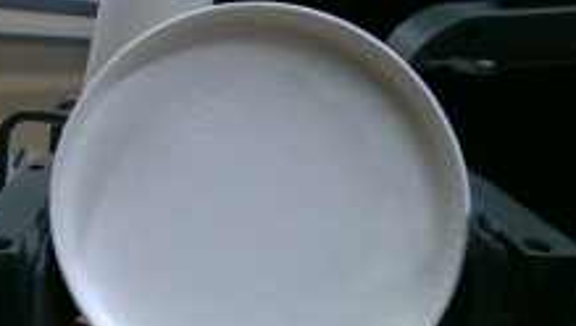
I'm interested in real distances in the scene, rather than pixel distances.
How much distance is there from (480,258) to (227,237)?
0.117ft

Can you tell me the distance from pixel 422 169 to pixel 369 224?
12mm

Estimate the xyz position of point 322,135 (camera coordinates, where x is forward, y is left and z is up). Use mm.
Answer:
(91, -5, 4)

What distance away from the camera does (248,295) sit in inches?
3.27

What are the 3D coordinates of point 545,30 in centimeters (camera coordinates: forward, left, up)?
(10.9, -4.3, 2.3)

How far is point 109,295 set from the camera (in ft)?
0.261

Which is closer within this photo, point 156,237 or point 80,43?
point 156,237

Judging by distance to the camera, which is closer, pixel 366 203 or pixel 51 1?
pixel 366 203

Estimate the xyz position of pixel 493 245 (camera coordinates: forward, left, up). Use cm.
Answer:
(8.3, -2.7, -1.1)

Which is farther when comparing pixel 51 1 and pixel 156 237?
pixel 51 1

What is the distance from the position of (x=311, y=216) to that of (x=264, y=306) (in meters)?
0.015

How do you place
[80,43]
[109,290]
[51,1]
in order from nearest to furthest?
[109,290] → [51,1] → [80,43]

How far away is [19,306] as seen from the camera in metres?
0.068

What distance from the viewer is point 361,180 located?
0.296 ft

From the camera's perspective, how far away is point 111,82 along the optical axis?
0.280ft

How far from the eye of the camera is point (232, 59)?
9.0cm

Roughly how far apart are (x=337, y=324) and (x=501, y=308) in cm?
2.1

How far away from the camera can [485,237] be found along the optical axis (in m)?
0.085

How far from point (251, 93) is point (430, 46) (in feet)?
0.102

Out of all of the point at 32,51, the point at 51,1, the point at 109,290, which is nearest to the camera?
the point at 109,290

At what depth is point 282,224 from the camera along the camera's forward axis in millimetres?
87

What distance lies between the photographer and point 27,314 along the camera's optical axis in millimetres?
69

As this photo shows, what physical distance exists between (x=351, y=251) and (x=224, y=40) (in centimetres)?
3.8
